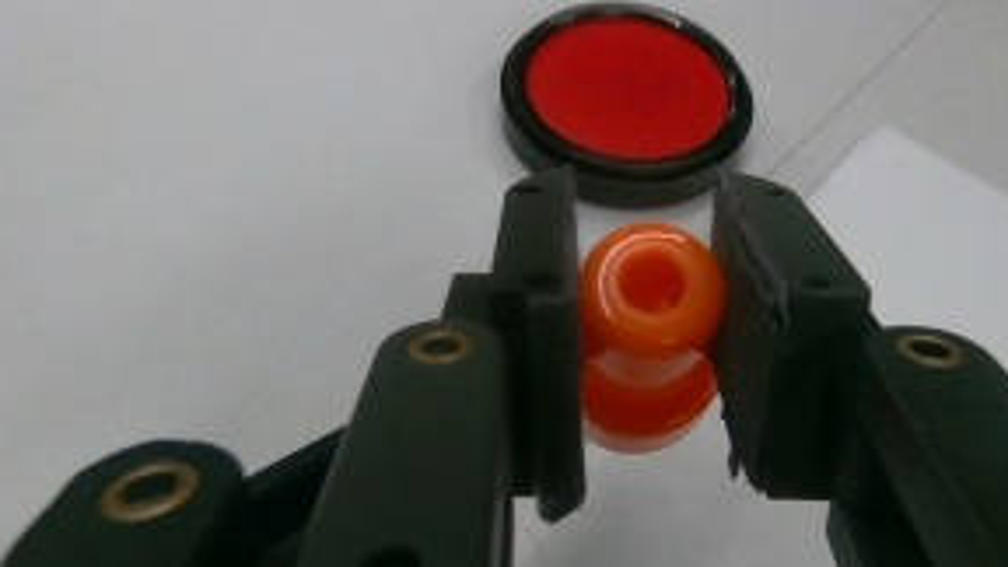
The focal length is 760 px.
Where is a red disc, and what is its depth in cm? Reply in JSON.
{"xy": [631, 89], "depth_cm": 20.6}
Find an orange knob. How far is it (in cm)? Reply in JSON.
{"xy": [649, 274], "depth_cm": 10.5}
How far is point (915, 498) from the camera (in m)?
0.066
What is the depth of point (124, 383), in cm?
15.9
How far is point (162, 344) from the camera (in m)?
0.164
